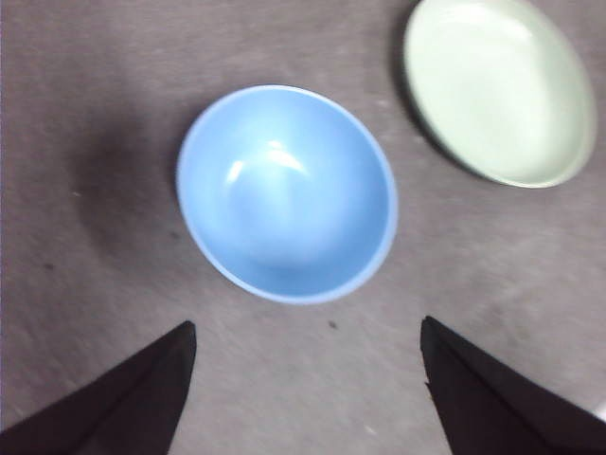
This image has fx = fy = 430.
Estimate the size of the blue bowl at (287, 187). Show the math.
Real size: about 13.9 cm
Edge pixels: (178, 194), (396, 194)
Size in pixels = 396 - 178 = 218 px
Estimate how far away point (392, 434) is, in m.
0.300
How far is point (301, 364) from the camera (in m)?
0.292
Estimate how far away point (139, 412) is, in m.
0.090
